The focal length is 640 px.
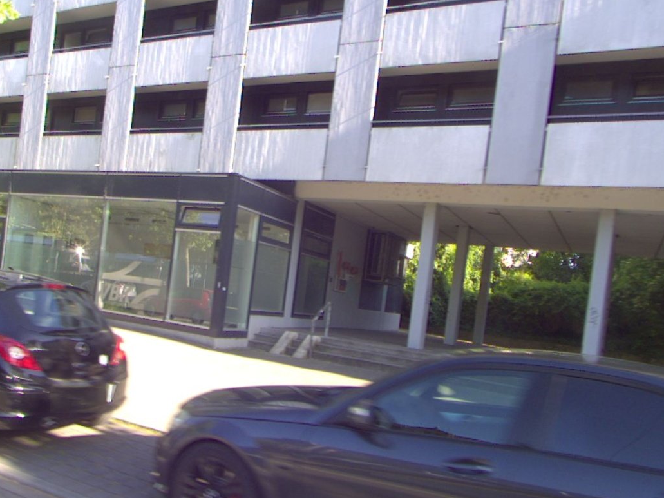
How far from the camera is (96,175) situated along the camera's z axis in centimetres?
1719

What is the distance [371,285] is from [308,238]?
636 centimetres

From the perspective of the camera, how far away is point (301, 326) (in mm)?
19709

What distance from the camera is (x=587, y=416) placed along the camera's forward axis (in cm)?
355

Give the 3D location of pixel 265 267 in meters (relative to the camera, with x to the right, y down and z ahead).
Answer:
(-3.92, 1.04, 37.02)

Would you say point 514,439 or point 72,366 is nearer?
point 514,439

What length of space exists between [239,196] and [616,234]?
1082 centimetres

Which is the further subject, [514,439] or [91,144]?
[91,144]

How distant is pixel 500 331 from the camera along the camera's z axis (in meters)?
30.8

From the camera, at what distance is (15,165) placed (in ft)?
70.9

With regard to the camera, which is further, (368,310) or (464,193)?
(368,310)

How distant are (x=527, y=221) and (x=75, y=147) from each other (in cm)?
1423

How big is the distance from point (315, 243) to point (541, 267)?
4258cm

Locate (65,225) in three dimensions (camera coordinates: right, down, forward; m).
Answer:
(-9.07, -0.82, 20.70)

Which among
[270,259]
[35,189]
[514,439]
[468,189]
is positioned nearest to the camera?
[514,439]

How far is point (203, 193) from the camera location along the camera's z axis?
1577 cm

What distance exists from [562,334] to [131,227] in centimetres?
2003

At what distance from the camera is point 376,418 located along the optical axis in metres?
3.60

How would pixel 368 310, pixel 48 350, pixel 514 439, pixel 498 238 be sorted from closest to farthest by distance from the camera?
pixel 514 439 → pixel 48 350 → pixel 498 238 → pixel 368 310

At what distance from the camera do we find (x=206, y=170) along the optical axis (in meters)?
18.4

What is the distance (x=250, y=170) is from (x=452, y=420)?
13820mm

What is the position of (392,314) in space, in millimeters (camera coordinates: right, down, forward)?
(2534, 2733, 28071)

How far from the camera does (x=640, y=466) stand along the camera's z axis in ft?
10.5
